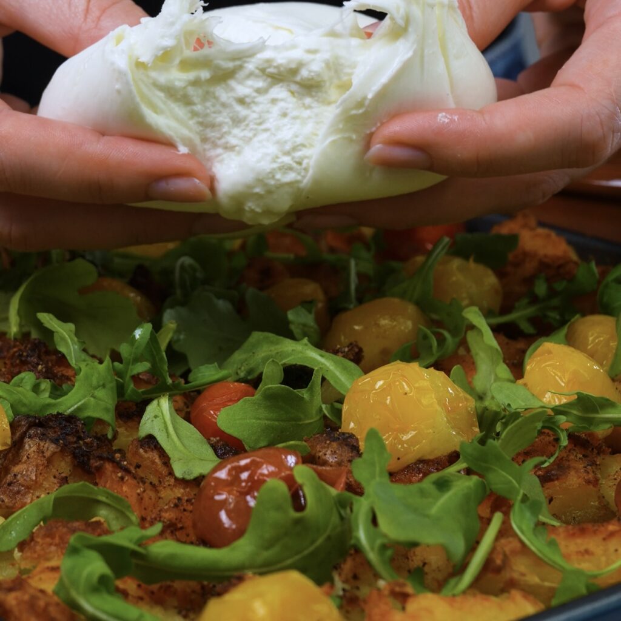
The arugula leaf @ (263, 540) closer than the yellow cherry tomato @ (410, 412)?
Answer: yes
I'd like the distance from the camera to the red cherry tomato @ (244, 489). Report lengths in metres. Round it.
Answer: 0.20 m
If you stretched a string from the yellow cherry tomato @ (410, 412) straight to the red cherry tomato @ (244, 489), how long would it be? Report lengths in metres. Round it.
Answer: 0.04 m
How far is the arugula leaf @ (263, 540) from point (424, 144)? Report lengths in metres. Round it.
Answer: 0.10 m
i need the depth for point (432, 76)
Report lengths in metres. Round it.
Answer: 0.25 m
